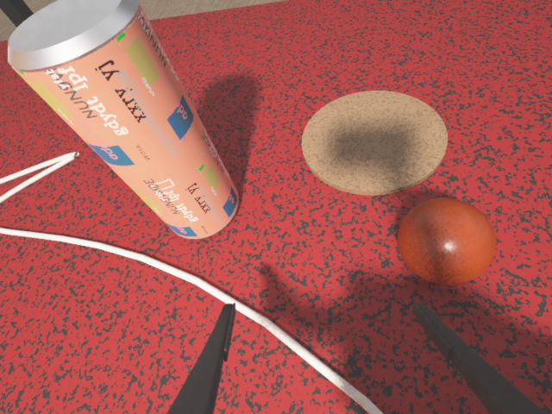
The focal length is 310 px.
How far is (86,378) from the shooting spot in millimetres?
175

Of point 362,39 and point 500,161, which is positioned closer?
point 500,161

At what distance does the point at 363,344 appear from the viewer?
0.156 m

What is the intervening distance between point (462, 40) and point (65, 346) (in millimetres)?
379

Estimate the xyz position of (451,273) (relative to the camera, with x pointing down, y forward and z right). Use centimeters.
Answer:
(3.0, 13.8, 7.8)

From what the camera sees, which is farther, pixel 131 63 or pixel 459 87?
pixel 459 87

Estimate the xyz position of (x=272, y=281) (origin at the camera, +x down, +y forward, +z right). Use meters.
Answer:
(0.044, 0.184, -0.002)

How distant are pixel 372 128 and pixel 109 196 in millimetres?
214

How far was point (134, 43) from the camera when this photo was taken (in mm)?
114

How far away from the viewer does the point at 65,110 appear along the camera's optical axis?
0.120 m

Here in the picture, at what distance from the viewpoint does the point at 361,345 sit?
0.156 m

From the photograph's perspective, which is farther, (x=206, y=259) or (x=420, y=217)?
(x=206, y=259)

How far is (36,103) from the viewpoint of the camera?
364mm

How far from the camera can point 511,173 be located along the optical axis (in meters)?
0.191

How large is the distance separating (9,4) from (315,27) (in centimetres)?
211.9

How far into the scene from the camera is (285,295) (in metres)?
0.178

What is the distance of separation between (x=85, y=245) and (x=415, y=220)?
8.66 inches
